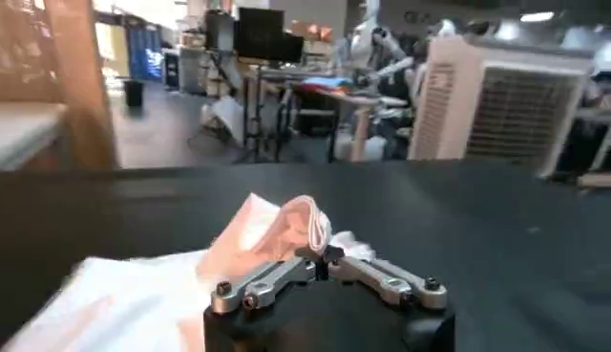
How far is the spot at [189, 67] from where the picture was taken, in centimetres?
Around 664.8cm.

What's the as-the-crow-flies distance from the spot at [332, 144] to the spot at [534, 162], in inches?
Looks like 63.5in.

